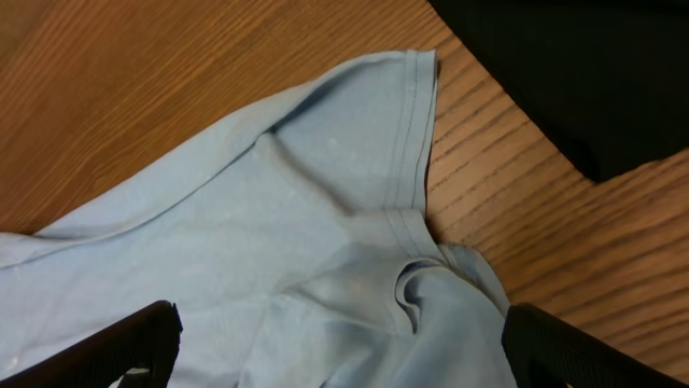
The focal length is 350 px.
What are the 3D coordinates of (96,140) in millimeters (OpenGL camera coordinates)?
(-197, 42, -278)

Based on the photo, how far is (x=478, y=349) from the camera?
0.570 feet

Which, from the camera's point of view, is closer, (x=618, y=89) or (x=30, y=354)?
(x=618, y=89)

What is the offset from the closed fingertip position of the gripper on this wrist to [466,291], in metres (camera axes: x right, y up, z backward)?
(0.060, -0.012, -0.071)

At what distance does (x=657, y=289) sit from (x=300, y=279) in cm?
17.3

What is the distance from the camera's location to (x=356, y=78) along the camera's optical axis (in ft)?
0.650

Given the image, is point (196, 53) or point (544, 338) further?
point (196, 53)

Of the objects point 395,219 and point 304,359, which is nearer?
point 395,219

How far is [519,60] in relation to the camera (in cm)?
17.3

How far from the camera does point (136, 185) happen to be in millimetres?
256

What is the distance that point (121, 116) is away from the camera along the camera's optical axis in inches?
10.64

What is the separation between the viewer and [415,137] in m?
0.190

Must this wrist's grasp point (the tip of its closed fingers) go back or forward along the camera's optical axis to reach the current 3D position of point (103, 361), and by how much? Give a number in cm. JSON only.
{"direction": "back", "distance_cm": 2.9}

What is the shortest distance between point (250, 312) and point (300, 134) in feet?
0.381

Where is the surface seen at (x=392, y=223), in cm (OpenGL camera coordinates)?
(2.5, -1.5, -16.9)

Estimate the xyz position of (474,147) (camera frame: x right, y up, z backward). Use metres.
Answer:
(0.069, 0.024, -0.181)

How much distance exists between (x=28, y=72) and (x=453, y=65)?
36.8 cm

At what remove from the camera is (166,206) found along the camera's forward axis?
0.246 metres

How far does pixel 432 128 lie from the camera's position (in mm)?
188

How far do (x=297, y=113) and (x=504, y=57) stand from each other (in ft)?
0.384

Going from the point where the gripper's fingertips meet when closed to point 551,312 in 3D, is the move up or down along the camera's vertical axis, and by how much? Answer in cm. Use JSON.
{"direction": "down", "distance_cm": 2.2}

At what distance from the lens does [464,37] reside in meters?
0.184

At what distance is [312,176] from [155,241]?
13.1cm

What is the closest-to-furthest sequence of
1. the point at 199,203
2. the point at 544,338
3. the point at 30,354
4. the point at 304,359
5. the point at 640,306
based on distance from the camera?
1. the point at 544,338
2. the point at 640,306
3. the point at 304,359
4. the point at 199,203
5. the point at 30,354

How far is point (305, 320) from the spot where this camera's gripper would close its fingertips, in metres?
0.122

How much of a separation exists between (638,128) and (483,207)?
2.90 inches

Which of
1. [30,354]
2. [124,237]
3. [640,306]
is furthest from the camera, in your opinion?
[30,354]
